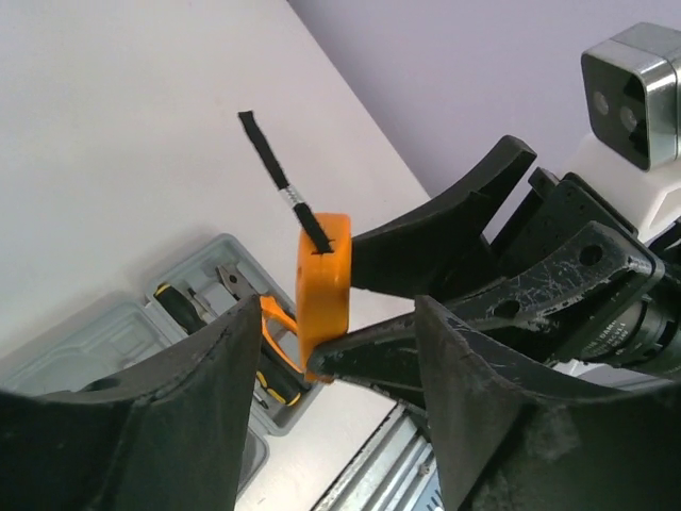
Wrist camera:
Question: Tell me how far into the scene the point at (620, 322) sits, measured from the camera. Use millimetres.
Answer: Approx. 182 mm

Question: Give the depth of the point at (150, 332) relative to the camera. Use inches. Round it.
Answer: Approx. 15 in

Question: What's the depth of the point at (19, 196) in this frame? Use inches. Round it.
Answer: Approx. 15 in

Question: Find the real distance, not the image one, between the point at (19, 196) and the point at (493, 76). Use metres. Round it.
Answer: Approx. 0.67 m

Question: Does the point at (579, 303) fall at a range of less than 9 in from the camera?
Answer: Yep

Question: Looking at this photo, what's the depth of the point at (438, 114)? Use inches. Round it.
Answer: Approx. 30 in

